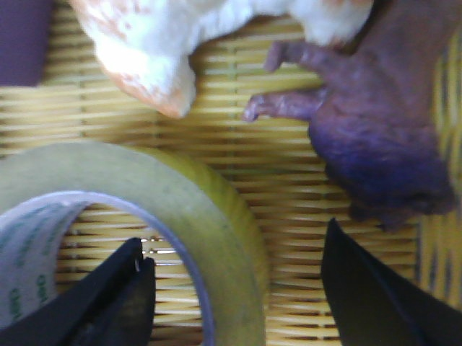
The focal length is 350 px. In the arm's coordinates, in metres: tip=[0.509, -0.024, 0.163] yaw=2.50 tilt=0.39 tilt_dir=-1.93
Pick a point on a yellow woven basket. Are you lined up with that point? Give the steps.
Yellow woven basket: pixel (267, 156)
Where the gripper would land: (237, 262)
Offset right in the image: about 0.010 m
Offset up in the image: about 0.035 m
Image right, in the arm's axes = (cos(yaw), sin(yaw)) = (cos(2.50), sin(2.50)) = (-0.801, 0.598)
Image up, in the arm's axes = (-sin(yaw), cos(yaw)) = (-0.598, -0.801)
Move = offset right * image right + offset up * image up = 0.010 * (-0.801, 0.598) + 0.035 * (-0.598, -0.801) = (-0.029, -0.022) m
Target = tip + move = (0.509, -0.024) + (-0.029, -0.022) = (0.480, -0.046) m
Distance to move = sqrt((-0.029)^2 + (-0.022)^2) = 0.036 m
Lined up (within 0.02 m)? 0.036 >= 0.02, so no
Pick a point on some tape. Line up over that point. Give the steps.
Tape: pixel (180, 197)
Where the gripper would land: (237, 262)
Offset right in the image: about -0.014 m
Offset up in the image: about 0.022 m
Image right, in the arm's axes = (cos(yaw), sin(yaw)) = (cos(2.50), sin(2.50)) = (-0.801, 0.598)
Image up, in the arm's axes = (-sin(yaw), cos(yaw)) = (-0.598, -0.801)
Move = offset right * image right + offset up * image up = -0.014 * (-0.801, 0.598) + 0.022 * (-0.598, -0.801) = (-0.002, -0.026) m
Target = tip + move = (0.509, -0.024) + (-0.002, -0.026) = (0.507, -0.050) m
Distance to move = sqrt((-0.002)^2 + (-0.026)^2) = 0.026 m
Already lined up (within 0.02 m)? 0.026 >= 0.02, so no
